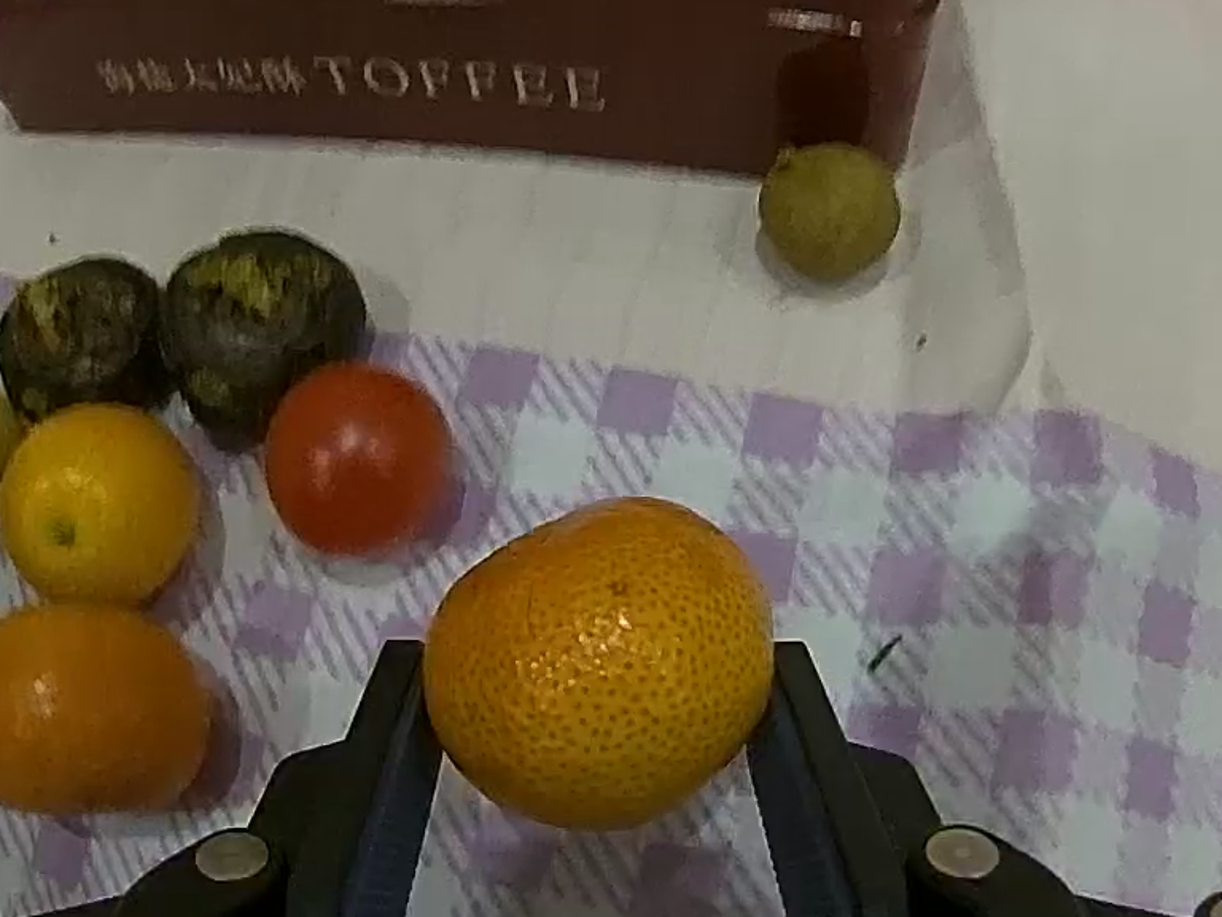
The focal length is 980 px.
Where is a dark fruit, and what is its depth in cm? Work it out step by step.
Position in the image: (264, 303)
Edge pixels: (177, 388), (331, 252)
Size in pixels = sqrt((331 - 177)^2 + (388 - 252)^2) = 205 px
True size ≈ 3.7 cm
Depth = focal length * true size / size in pixels = 980 * 3.7 / 205 = 17.7 cm
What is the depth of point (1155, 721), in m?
0.14
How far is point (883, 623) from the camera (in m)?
0.15
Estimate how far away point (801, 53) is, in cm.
16.3
